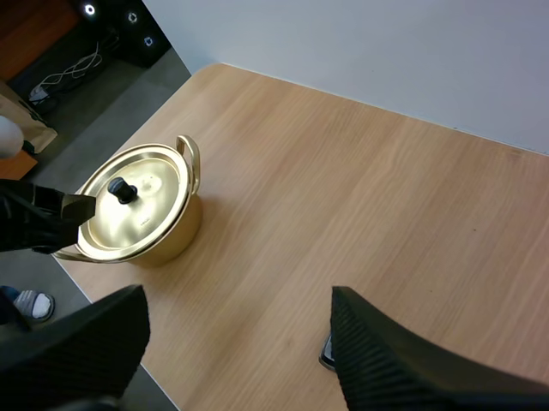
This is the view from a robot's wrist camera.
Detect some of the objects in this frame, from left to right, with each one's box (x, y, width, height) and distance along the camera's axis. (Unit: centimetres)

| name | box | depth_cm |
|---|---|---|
| brown paper bag | [0, 80, 57, 73] | 196.0 |
| slide sandal | [14, 290, 41, 32] | 138.6 |
| white cable | [34, 42, 68, 47] | 237.6 |
| gold metal pot | [54, 135, 148, 131] | 40.1 |
| black smartphone | [319, 333, 16, 39] | 30.9 |

